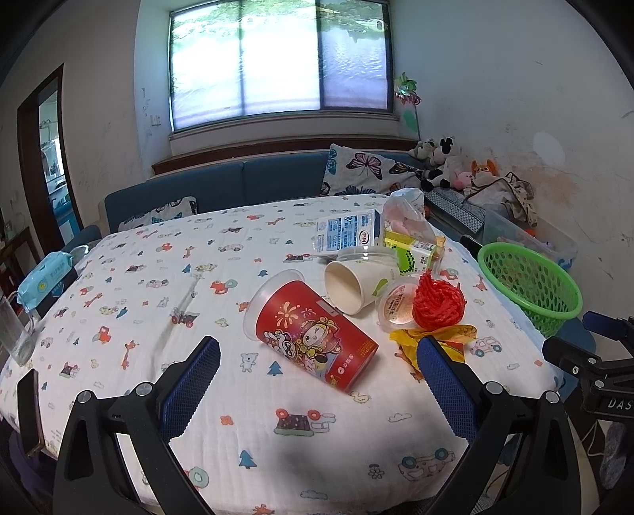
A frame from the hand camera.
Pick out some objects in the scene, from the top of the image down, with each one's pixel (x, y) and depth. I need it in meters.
1. butterfly print pillow: [348, 171]; 1.277 m
2. butterfly print pillow: [184, 207]; 1.250 m
3. clear round plastic container: [388, 256]; 0.314 m
4. green yellow box: [414, 256]; 0.342 m
5. white paper cup: [351, 286]; 0.326 m
6. red yarn ball: [437, 304]; 0.236 m
7. clear round plastic container: [394, 305]; 0.270 m
8. red paper cup: [285, 314]; 0.218 m
9. yellow plastic wrapper: [452, 339]; 0.218 m

